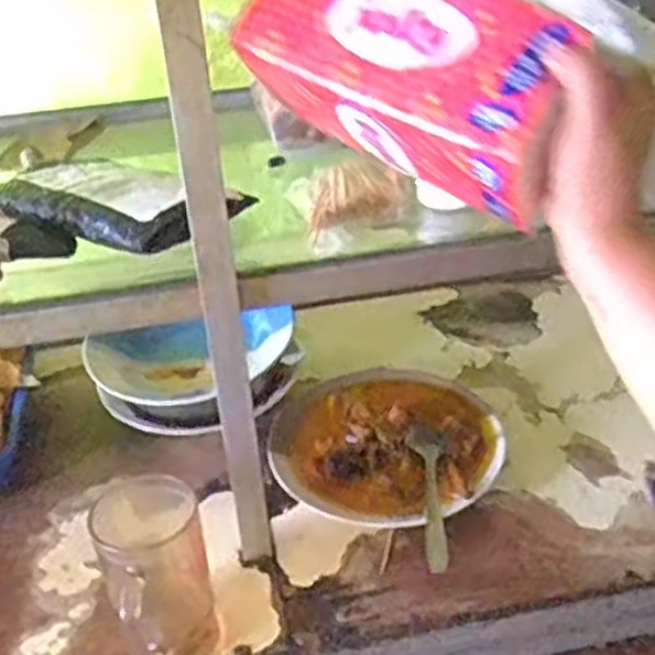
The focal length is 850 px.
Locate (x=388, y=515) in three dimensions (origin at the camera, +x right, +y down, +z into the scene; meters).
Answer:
(0.049, 0.153, 0.692)

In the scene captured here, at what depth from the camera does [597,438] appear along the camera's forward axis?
2.575ft

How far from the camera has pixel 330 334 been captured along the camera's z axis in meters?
0.933

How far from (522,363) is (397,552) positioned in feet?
0.969

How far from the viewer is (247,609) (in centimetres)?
64.9

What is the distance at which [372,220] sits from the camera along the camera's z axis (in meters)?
0.638

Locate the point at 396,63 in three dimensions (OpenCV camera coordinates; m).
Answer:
(0.036, -0.138, 0.446)

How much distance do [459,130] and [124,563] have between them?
0.339m

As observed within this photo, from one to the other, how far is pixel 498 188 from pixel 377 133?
76 mm

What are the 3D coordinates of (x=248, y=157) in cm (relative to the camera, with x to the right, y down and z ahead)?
(-8.3, -17.7, 89.0)

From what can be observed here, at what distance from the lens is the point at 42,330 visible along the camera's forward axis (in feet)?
1.850

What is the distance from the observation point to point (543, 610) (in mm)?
633

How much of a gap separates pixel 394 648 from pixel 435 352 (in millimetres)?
367

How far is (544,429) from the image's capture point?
0.801 metres

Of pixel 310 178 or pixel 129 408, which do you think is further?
pixel 129 408

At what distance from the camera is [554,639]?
63.9 cm

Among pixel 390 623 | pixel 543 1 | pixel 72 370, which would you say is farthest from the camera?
pixel 72 370

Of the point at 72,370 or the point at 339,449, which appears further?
the point at 72,370

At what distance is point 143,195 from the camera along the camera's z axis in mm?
592

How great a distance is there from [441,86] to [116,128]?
506 mm

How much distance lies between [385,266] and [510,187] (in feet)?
0.513

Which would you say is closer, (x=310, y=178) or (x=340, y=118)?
(x=340, y=118)

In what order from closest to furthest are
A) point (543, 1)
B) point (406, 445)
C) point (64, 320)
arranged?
1. point (543, 1)
2. point (64, 320)
3. point (406, 445)
